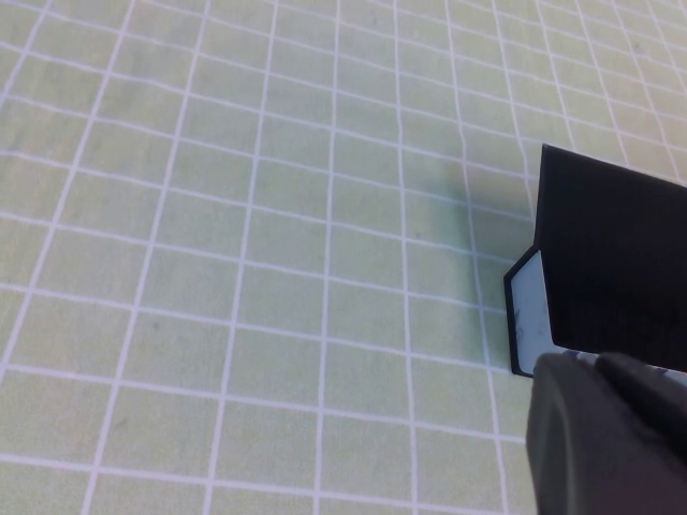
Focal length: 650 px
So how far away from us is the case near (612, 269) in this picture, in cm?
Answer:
37 centimeters.
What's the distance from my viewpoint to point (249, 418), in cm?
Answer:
31 centimeters.
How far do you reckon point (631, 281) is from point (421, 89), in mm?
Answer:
213 millimeters.
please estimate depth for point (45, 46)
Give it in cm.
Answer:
41 centimeters.
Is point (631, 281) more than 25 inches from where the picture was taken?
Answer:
No.
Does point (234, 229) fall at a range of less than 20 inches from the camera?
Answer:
Yes.
